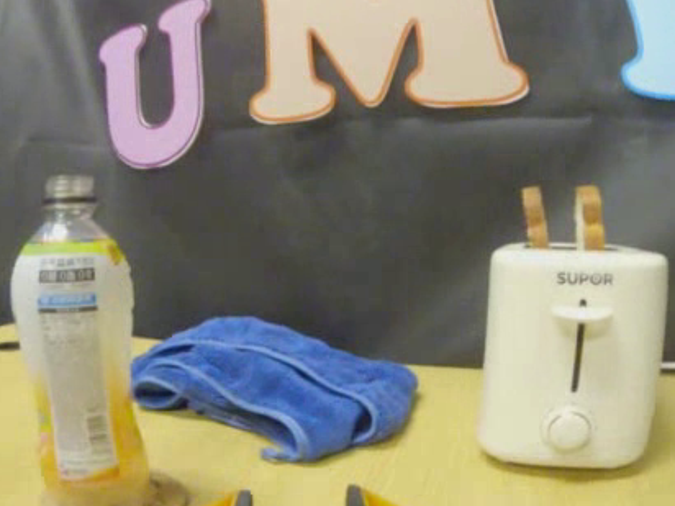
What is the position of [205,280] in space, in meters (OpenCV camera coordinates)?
(-0.216, 0.051, 0.839)

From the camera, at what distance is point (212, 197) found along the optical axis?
0.820 meters

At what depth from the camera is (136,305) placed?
89.9 cm

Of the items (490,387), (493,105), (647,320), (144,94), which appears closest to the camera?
(647,320)

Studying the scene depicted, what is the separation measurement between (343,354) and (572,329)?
277 mm

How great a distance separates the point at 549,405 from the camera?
1.137 feet

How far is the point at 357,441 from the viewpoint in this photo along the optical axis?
1.375ft

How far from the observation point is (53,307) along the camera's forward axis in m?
0.231

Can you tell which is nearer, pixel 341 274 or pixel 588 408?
pixel 588 408

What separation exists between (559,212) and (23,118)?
104.7cm

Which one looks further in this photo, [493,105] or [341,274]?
[341,274]

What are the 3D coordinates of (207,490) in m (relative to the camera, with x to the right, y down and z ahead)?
(-0.090, 0.189, 0.324)

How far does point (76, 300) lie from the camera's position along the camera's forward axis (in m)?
0.236

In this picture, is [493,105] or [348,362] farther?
[493,105]

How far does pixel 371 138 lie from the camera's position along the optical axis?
715 mm

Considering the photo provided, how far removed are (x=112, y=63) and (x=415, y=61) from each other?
0.599m

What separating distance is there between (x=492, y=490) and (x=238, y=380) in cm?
24.8

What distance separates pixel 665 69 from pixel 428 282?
1.532 ft

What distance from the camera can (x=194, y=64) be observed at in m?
0.810

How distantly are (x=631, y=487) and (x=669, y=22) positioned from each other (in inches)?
24.72

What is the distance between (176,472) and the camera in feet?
1.148

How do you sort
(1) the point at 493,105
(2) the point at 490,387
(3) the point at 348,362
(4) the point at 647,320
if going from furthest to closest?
1. (1) the point at 493,105
2. (3) the point at 348,362
3. (2) the point at 490,387
4. (4) the point at 647,320

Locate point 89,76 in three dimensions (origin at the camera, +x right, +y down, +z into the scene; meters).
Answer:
(-0.494, -0.416, 0.923)
